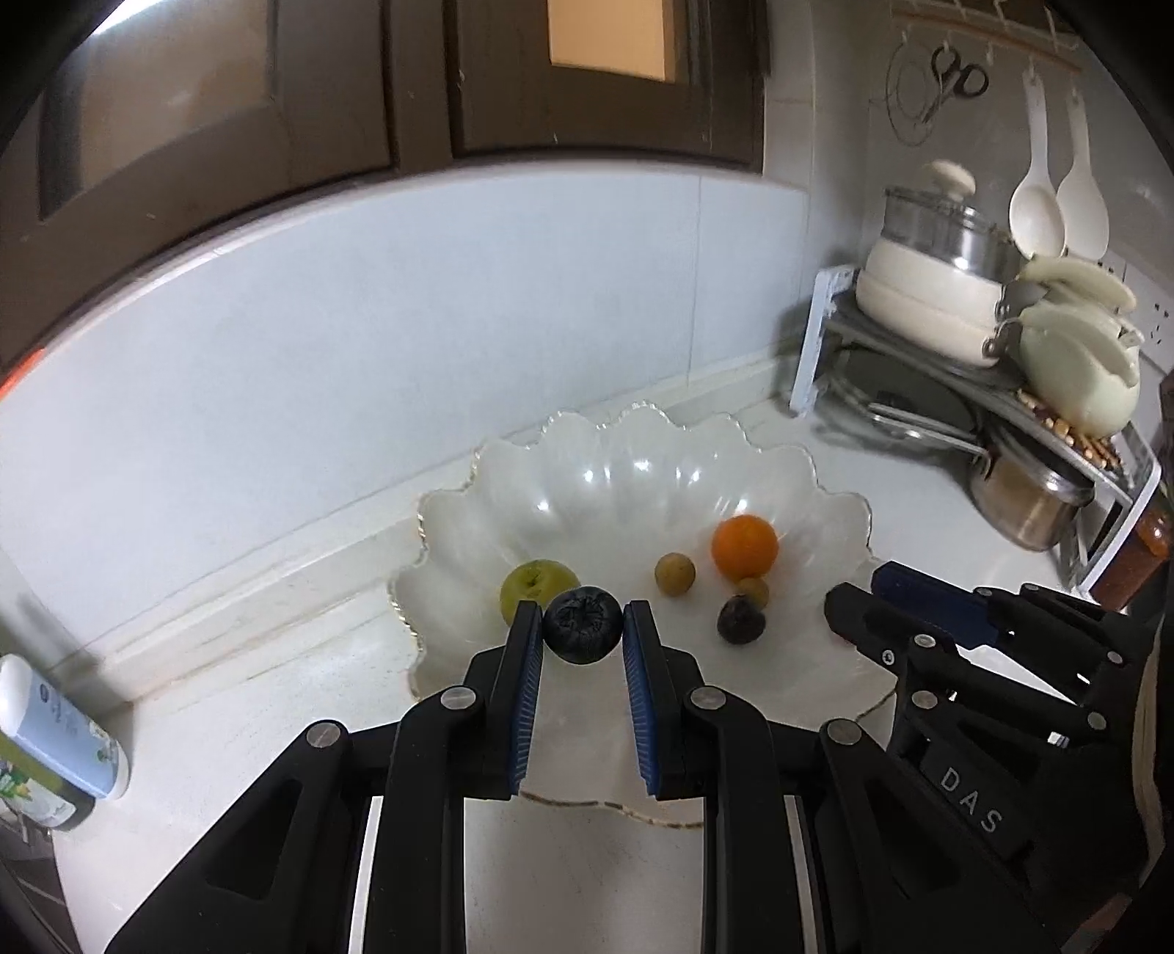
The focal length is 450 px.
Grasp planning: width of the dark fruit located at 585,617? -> 0.021m
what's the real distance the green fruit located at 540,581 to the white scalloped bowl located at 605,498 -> 0.112m
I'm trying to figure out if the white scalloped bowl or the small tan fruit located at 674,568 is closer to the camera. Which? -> the small tan fruit
